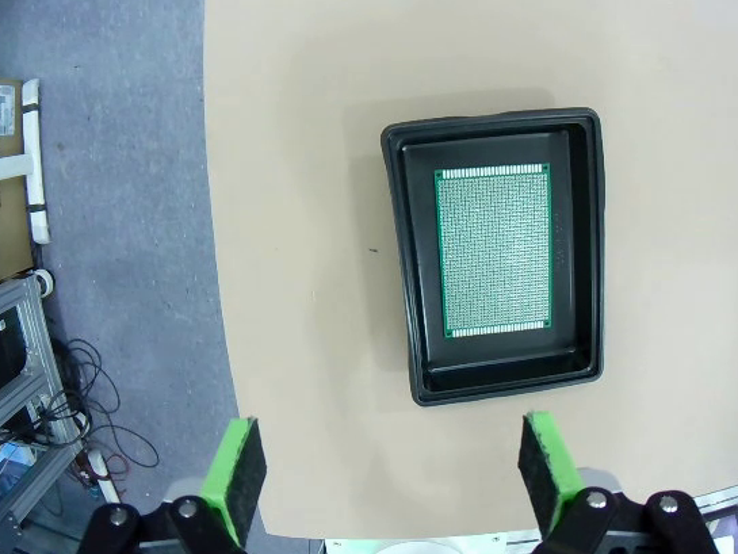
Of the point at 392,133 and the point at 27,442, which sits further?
the point at 27,442

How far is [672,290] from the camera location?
0.329 metres

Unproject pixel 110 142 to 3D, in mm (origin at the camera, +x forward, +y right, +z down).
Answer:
(1164, -706, -362)

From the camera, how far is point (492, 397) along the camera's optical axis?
0.328 metres

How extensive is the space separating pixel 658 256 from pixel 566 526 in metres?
0.306

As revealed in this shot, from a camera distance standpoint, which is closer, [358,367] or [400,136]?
[400,136]

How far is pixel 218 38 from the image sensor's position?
292mm

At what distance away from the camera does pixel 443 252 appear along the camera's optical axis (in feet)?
1.072

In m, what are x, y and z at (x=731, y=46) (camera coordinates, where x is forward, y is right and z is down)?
(0.270, 0.278, -0.179)

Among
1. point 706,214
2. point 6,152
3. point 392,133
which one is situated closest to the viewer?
point 392,133

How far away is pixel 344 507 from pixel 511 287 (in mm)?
240

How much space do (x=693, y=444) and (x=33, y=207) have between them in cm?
159.2

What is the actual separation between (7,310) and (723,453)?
5.079 ft

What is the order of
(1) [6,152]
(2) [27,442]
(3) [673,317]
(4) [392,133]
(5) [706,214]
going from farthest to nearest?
(2) [27,442]
(1) [6,152]
(3) [673,317]
(5) [706,214]
(4) [392,133]

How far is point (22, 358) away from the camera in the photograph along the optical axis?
115.9cm

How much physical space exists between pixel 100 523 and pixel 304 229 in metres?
0.257

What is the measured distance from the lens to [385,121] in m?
0.305

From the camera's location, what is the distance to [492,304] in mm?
336

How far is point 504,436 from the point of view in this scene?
37.0cm

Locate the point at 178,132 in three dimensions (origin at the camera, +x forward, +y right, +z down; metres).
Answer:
(1.151, -0.493, -0.370)

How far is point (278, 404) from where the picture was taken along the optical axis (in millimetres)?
369

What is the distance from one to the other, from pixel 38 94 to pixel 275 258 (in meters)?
1.288

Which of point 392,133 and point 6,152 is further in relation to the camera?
point 6,152
